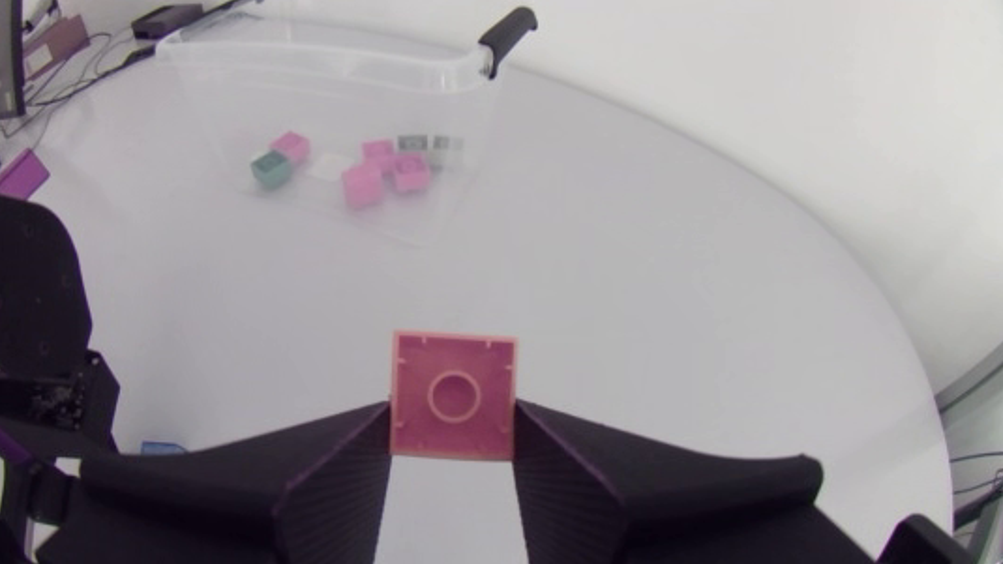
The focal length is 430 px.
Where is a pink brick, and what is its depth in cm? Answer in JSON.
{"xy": [450, 368], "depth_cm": 10.1}
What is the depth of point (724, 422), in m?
0.280
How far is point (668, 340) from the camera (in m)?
0.322
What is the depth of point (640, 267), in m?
0.364
